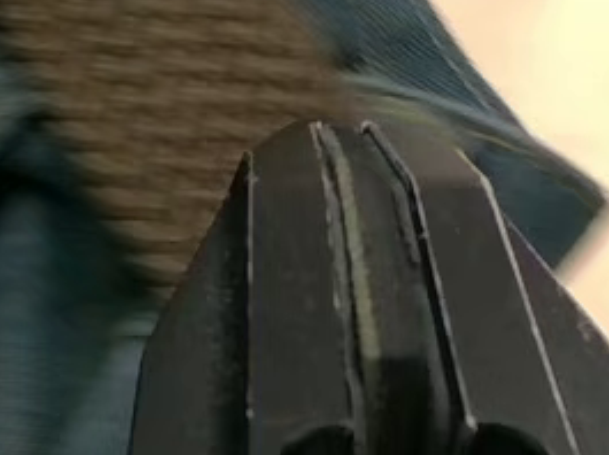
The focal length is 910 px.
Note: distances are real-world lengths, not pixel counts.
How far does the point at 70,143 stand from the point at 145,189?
11 mm

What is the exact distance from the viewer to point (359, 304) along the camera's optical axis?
0.064 m

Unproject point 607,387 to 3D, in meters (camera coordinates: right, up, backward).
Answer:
(0.021, -0.011, -0.063)

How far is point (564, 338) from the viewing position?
65mm

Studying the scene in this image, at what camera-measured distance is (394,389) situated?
0.203ft

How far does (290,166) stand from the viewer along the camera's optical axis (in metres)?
0.075

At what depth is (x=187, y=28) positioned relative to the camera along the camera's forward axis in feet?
0.349

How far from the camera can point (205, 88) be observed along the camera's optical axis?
0.340 feet

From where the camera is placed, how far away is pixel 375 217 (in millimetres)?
71

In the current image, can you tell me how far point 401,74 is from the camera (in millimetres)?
120

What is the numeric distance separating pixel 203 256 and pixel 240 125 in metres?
0.036

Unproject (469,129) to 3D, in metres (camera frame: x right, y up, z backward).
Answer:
(0.021, 0.012, -0.114)

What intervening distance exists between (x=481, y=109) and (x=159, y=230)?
5.2cm

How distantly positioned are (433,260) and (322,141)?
0.018 m
